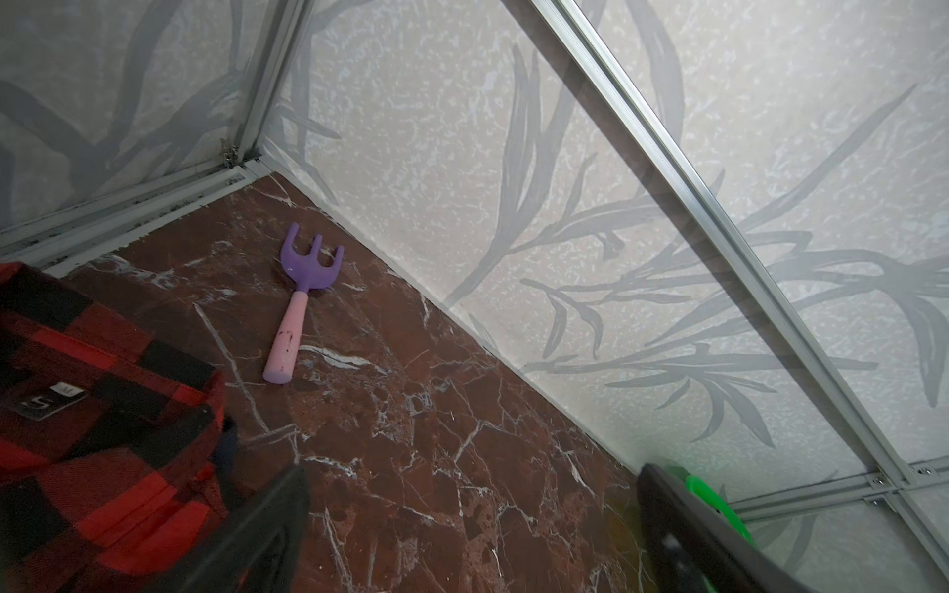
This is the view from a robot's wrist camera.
Operator: If the robot picked up the pink handle and carried it over to the red-and-black plaid shirt at x=110, y=487, would it move up or down in the image?
A. down
B. up
Robot: A.
Operator: Is the pink handle positioned to the right of the end effector?
A. Yes
B. No
Robot: B.
Operator: Horizontally in the image, which side of the red-and-black plaid shirt at x=110, y=487 is the gripper on?
A. right
B. left
Robot: A.
